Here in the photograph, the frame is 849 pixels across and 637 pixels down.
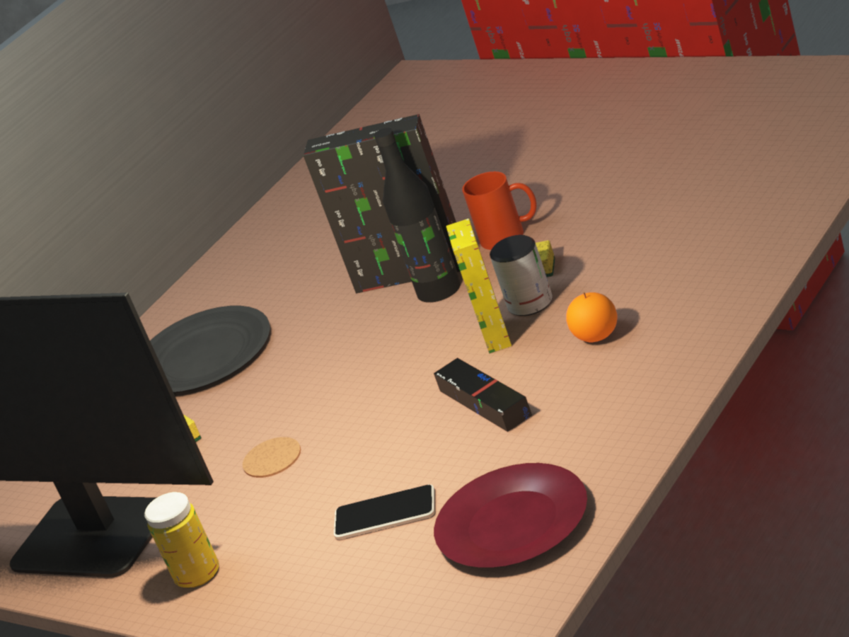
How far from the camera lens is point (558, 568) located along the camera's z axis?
2587mm

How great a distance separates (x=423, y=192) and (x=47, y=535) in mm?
792

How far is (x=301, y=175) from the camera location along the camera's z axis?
3779 millimetres

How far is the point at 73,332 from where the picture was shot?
2.706 meters

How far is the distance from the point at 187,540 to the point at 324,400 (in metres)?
0.427

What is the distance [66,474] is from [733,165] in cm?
122.2

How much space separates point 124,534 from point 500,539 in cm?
61.1

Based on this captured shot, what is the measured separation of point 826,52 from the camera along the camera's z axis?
201.40 inches

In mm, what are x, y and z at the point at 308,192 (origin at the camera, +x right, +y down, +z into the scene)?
(-216, -236, 3712)

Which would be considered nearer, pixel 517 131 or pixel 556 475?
pixel 556 475

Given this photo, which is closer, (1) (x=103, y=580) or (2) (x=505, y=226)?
(1) (x=103, y=580)

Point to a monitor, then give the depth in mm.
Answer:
(88,427), 2816 mm

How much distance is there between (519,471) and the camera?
2764 mm

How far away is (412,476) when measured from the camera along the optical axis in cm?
285.6

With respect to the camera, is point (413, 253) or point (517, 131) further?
point (517, 131)

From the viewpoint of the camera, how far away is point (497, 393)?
9.519 feet

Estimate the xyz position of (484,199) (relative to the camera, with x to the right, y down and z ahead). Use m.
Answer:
(0.100, -0.195, 3.271)

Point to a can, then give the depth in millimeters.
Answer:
(521, 275), 3078 millimeters

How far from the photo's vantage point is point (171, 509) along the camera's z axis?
107.96 inches
